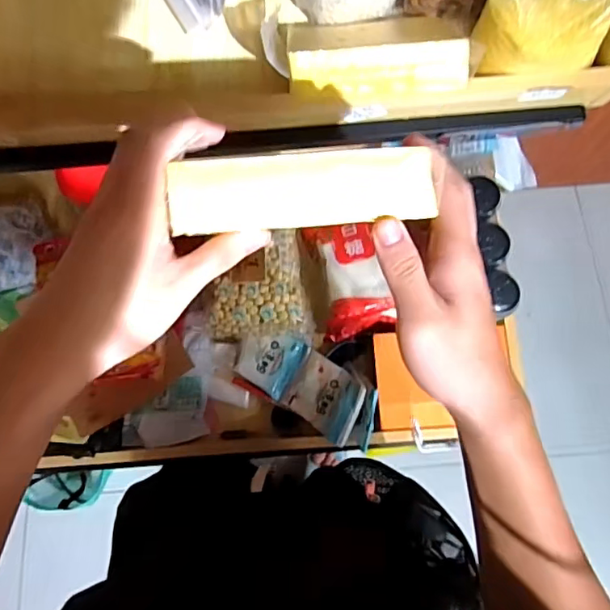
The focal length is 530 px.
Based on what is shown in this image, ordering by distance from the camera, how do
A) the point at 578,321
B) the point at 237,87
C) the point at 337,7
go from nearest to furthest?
the point at 337,7 < the point at 237,87 < the point at 578,321

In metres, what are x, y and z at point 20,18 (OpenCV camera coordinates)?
(-0.281, -0.282, 0.497)

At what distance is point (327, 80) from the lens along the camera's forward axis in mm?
417

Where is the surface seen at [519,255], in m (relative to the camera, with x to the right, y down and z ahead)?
(0.594, -0.139, 1.457)

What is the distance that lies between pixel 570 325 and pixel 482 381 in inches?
47.67

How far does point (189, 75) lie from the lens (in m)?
0.499

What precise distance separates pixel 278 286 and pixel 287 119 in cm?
25.6

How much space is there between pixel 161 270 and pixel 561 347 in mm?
1349

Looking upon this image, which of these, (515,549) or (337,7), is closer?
(515,549)

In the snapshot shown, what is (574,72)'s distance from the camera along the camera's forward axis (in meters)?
0.430

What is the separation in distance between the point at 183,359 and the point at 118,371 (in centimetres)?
9.3

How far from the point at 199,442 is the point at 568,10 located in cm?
70.4

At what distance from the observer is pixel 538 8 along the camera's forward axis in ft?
1.238

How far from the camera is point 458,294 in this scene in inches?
11.22

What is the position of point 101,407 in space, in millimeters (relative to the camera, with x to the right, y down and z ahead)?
(-295, 145, 795)

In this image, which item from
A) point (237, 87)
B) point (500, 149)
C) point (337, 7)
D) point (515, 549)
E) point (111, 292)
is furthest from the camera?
point (500, 149)

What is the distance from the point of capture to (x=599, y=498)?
1.371 m

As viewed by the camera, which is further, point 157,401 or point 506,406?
point 157,401

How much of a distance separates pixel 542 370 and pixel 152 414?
1105mm

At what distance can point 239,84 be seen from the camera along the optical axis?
49.6cm

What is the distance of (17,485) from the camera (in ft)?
1.010

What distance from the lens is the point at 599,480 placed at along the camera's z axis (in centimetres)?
135.9
